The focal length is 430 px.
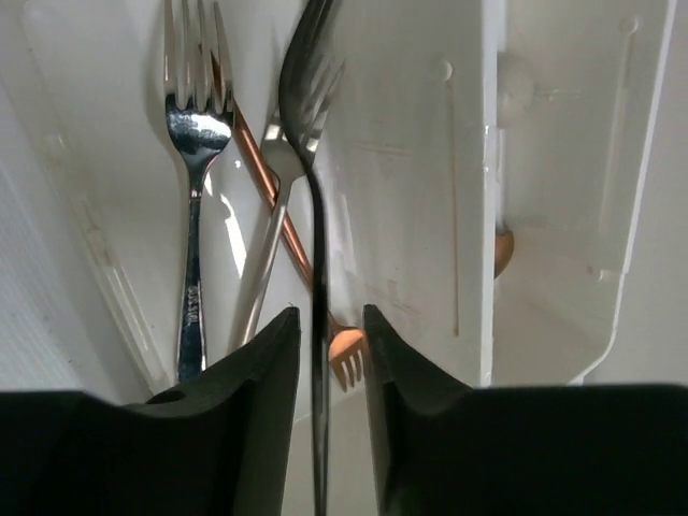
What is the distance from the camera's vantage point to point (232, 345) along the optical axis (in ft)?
0.728

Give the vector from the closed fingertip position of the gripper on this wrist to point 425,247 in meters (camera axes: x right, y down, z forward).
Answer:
(0.042, -0.025, 0.047)

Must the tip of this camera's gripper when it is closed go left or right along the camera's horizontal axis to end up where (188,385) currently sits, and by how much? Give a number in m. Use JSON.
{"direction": "left", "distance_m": 0.026}

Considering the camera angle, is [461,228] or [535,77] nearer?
[461,228]

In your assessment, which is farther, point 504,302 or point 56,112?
point 504,302

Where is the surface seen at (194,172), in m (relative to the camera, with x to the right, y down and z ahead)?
(-0.065, -0.038, 0.180)

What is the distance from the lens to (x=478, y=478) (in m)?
0.031

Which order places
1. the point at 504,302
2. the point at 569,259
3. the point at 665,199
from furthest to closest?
the point at 665,199, the point at 504,302, the point at 569,259

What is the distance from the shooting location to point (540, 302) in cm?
31.9

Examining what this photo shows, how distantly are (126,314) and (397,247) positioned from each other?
129 millimetres

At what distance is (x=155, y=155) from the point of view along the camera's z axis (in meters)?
0.174

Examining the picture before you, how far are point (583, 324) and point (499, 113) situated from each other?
0.537 feet

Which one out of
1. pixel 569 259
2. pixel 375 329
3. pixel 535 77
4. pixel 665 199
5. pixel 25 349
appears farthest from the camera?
pixel 665 199

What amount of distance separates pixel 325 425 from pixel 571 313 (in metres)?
0.194

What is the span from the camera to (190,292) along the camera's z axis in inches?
7.85

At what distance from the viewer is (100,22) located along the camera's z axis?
152 millimetres

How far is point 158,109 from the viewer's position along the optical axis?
170 mm

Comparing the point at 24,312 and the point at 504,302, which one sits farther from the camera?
the point at 504,302

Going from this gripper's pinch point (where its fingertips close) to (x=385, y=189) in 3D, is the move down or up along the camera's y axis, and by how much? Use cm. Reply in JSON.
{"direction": "up", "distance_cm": 5.2}

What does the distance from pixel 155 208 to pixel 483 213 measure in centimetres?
13.6

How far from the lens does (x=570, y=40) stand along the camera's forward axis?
0.241m

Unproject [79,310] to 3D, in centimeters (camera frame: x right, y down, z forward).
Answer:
(-11.5, 2.1, 18.0)

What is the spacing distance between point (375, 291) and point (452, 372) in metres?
0.060

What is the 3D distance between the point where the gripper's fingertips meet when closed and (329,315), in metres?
0.097

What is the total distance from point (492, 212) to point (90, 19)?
16.4cm

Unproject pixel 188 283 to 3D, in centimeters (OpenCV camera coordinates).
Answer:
(-7.3, 1.0, 19.7)

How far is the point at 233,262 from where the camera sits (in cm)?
20.8
